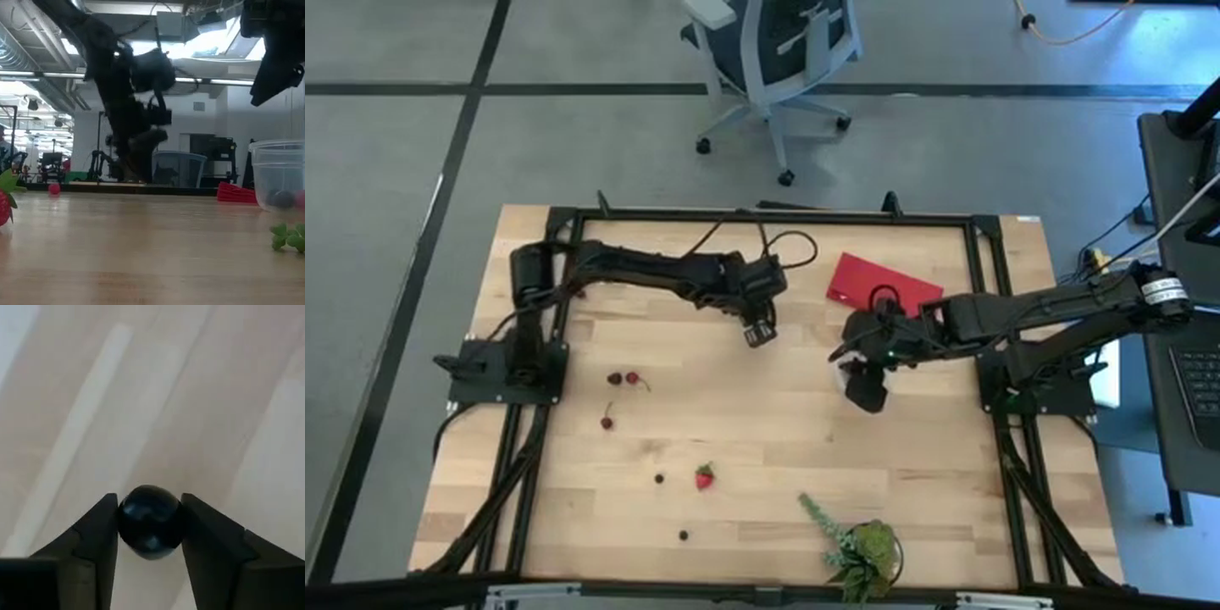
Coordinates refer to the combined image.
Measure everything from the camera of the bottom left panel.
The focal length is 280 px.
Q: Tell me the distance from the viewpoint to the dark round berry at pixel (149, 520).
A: About 3.4 in from the camera.
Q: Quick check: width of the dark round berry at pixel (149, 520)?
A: 0.9 in wide.
